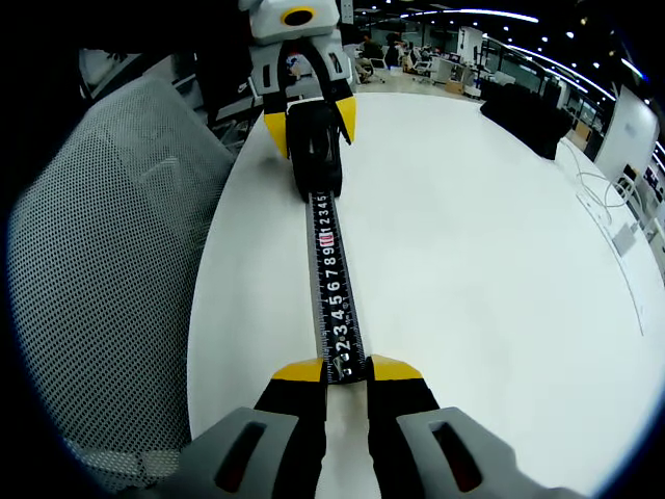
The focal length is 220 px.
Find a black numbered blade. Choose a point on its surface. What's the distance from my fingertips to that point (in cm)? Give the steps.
Where the fingertips would meet: at (347, 356), depth: about 12.5 cm
Black numbered blade: at (343, 352), depth: about 12.0 cm
Ahead = object depth - fingertip depth = 12.0 - 12.5 = -0.5 cm
Right of the fingertips: about -0.3 cm
Down from the fingertips: about -0.5 cm
Total distance = sqrt(ahead^2 + right^2 + down^2) = sqrt((-0.5)^2 + (-0.3)^2 + (-0.5)^2) = 0.8 cm
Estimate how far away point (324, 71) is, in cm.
15.6
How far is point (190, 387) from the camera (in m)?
0.11
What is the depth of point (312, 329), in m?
0.14
